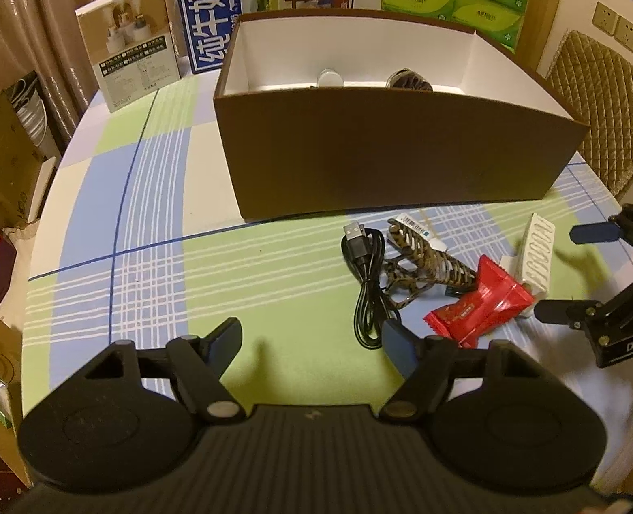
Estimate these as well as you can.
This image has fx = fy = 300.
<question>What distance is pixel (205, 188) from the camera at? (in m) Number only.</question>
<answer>0.274</answer>
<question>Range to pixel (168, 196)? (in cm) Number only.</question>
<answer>26.8</answer>
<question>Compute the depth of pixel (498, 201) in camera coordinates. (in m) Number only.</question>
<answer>0.277</answer>
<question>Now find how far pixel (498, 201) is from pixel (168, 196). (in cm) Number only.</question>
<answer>34.0</answer>
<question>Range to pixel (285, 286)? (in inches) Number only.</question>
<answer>8.8</answer>
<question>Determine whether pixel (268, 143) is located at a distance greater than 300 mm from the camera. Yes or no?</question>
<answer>No</answer>
